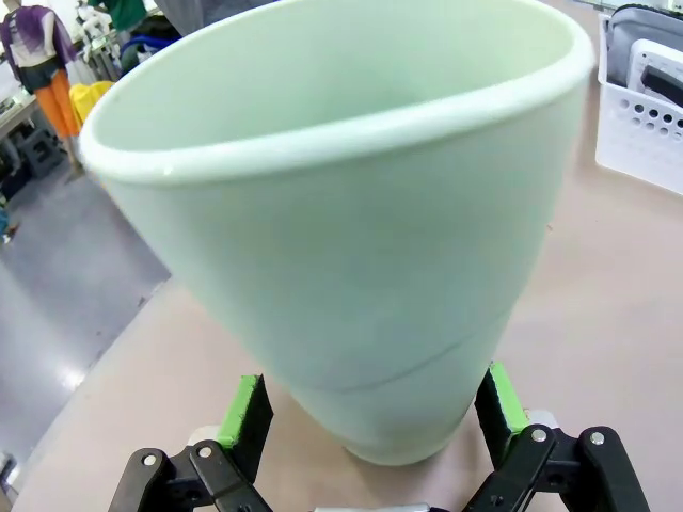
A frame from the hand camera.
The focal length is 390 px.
**Question:** How much deeper does the spot at (641, 124) sit in the image than the spot at (594, 417) (meters)? Number only.
**Answer:** 0.06

**Question:** Work out how far the spot at (110, 250) is from the camera's viewpoint. Use meters. Number only.
**Answer:** 1.68

**Question:** quick q: the spot at (132, 262) under 0.8 m from the cam?
**Answer:** Nope

**Question:** what is distance of the spot at (604, 297) to the camera
Use meters. Number only.
**Answer:** 0.19

**Question:** What's the range from the camera to the spot at (53, 296) (meters)? Number only.
**Answer:** 1.55

